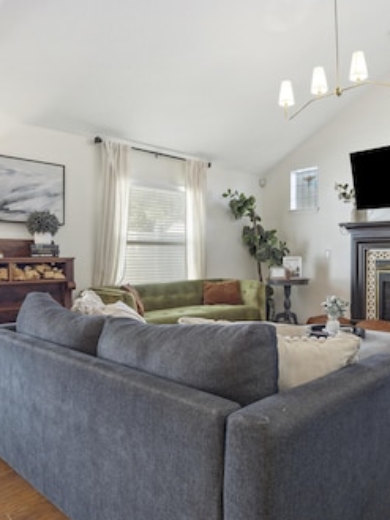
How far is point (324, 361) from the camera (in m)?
1.465
